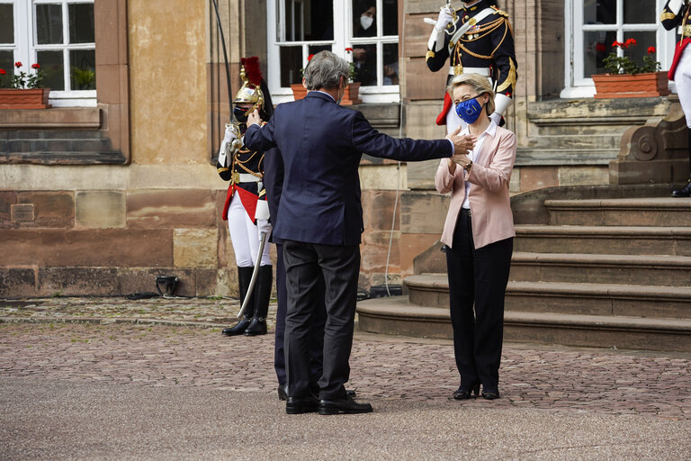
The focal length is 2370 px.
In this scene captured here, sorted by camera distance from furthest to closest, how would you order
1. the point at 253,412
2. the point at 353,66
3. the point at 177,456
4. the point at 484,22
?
1. the point at 353,66
2. the point at 484,22
3. the point at 253,412
4. the point at 177,456

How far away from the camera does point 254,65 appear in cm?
1741

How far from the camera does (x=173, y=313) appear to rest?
71.8ft

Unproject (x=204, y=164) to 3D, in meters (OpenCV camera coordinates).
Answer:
(-1.48, -0.70, 24.92)

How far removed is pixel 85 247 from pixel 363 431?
15098 mm

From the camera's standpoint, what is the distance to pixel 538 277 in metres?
17.8

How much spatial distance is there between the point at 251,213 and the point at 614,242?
9.48 ft

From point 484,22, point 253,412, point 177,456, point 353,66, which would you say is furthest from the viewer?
point 353,66

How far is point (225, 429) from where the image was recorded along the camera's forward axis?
10.8 m

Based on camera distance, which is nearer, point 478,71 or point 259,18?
point 478,71

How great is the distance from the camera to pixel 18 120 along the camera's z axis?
25531 millimetres

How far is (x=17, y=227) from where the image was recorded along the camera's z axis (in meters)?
25.6

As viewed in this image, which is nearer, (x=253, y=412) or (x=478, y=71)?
(x=253, y=412)

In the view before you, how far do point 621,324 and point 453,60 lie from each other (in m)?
3.03

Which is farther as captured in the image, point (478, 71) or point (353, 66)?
point (353, 66)

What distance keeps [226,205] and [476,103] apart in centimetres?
686

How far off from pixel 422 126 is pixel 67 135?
180 inches

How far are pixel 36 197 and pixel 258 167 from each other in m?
7.50

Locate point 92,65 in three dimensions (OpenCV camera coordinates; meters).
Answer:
(-2.78, -1.81, 26.00)

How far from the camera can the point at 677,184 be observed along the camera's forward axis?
1991 centimetres

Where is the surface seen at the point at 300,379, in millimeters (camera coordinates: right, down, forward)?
(-220, 734, 11672)

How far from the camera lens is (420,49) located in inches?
897

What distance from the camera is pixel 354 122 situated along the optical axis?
11523mm
